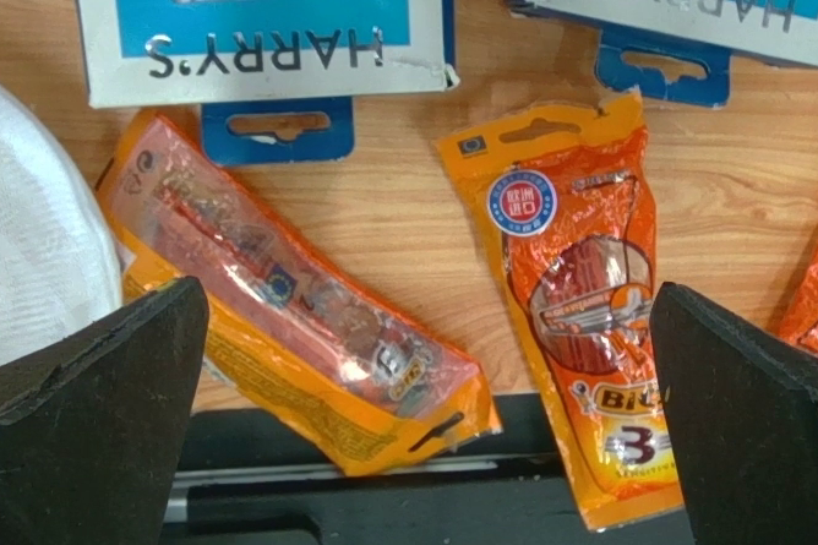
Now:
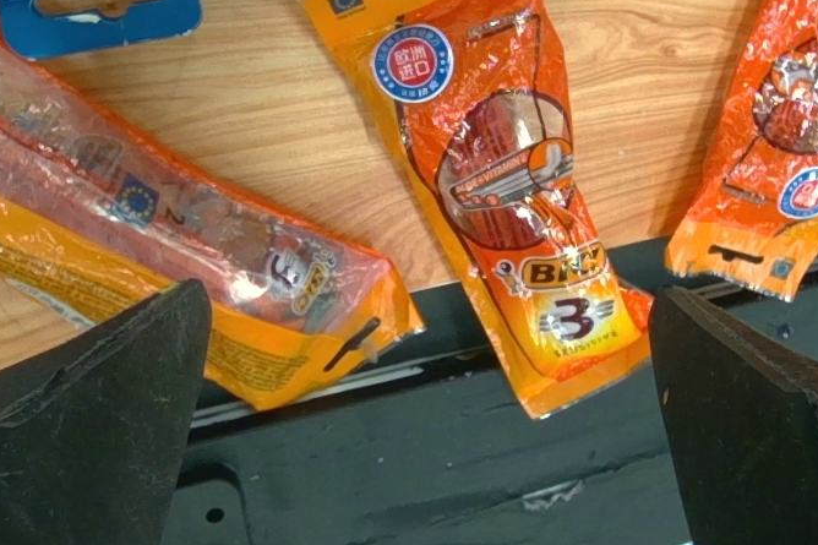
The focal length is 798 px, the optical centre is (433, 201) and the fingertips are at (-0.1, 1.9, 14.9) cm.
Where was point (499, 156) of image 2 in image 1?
[586, 291]
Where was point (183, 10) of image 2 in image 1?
[340, 140]
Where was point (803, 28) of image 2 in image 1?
out of view
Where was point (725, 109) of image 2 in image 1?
[808, 273]
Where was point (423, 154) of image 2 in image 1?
[520, 280]
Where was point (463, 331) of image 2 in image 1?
[537, 437]
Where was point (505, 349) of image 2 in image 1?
[572, 461]
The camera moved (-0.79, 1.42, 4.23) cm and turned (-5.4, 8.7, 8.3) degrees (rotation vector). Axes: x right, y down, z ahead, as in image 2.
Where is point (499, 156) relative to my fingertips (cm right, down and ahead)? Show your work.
Match in image 1: (586, 291)
Lens distortion: small
Without the rotation = (586, 291) rotated by (5.4, -8.7, -8.3) degrees = (469, 201)
Disparity in y = 201 − 156 = 45 px
Pixels from centre = 201 − 201 = 0 px
Depth = (focal length × move down − pixels from centre × move ahead) ÷ disparity = (798 × 1.42 − 0 × 4.23) ÷ 45 = (1133.16 − 0) ÷ 45 = 1133.16 ÷ 45 = 25.2 cm
Right of the camera = (x − centre x) × depth ÷ focal length = (499 − 433) × 25.2 ÷ 798 = 2.1 cm
Down from the camera = (y − centre y) × depth ÷ focal length = (156 − 201) × 25.2 ÷ 798 = -1.4 cm
Offset = (right, down, depth) − fingertips = (2.1, -1.4, 25.2) − (-0.1, 1.9, 14.9) = (2.2, -3.3, 10.3) cm
Between the fingers? no
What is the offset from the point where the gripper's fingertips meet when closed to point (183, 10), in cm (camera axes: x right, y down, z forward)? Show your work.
Match in image 1: (340, 140)
Lens distortion: small
Without the rotation = (340, 140) rotated by (5.4, -8.7, -8.3) degrees = (199, 84)
Disparity in y = 84 − 10 = 74 px
Pixels from centre = 84 − 201 = -117 px
Depth = (focal length × move down − pixels from centre × move ahead) ÷ disparity = (798 × 1.42 − (-117) × 4.23) ÷ 74 = (1133.16 − (-494.91)) ÷ 74 = 1628.07 ÷ 74 = 22.0 cm
Right of the camera = (x − centre x) × depth ÷ focal length = (183 − 433) × 22.0 ÷ 798 = -6.9 cm
Down from the camera = (y − centre y) × depth ÷ focal length = (10 − 201) × 22.0 ÷ 798 = -5.3 cm
Offset = (right, down, depth) − fingertips = (-6.9, -5.3, 22.0) − (-0.1, 1.9, 14.9) = (-6.8, -7.2, 7.1) cm
Between the fingers? no
